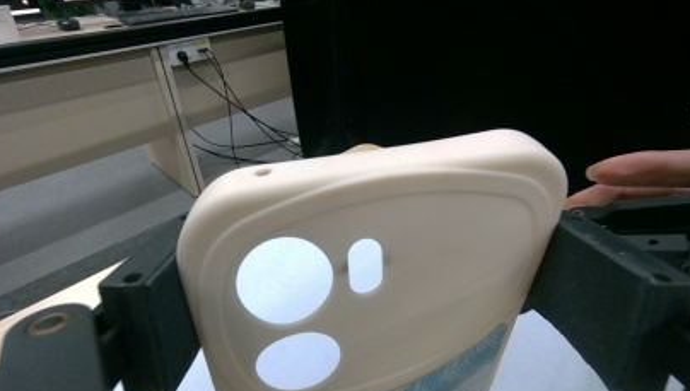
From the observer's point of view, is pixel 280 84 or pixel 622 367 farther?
pixel 280 84

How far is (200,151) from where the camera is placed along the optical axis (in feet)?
6.872

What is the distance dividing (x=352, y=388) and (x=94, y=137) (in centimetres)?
160.5

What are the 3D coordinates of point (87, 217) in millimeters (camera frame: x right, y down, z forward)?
(-1143, 99, 1635)

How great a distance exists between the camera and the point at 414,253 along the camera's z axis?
7.5 cm

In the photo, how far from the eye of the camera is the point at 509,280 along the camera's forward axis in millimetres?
85

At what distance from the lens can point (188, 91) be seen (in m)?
1.542

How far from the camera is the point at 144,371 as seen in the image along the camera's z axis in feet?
0.211

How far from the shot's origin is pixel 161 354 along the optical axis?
0.064 meters

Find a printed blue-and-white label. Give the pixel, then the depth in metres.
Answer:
(450,373), 0.092 metres

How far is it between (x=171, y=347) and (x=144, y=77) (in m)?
1.600

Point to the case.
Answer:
(386,275)

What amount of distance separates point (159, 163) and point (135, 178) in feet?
0.462

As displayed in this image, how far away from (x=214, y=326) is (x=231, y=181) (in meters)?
0.030

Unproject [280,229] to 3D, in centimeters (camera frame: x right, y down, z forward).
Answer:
(-1.1, 0.6, 6.6)

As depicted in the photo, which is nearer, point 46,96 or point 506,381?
point 506,381

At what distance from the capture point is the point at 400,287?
3.06 inches

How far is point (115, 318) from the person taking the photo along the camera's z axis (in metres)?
0.063

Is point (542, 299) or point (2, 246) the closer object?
point (542, 299)
